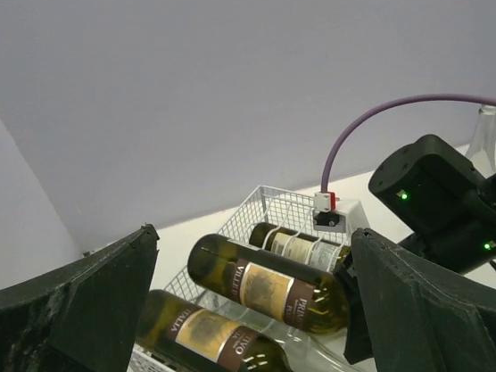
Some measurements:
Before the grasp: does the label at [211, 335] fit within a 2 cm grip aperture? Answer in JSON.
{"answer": false}
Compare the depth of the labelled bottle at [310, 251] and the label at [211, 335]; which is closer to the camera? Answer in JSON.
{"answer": "label"}
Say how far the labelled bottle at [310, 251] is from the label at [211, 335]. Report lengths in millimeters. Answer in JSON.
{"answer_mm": 277}
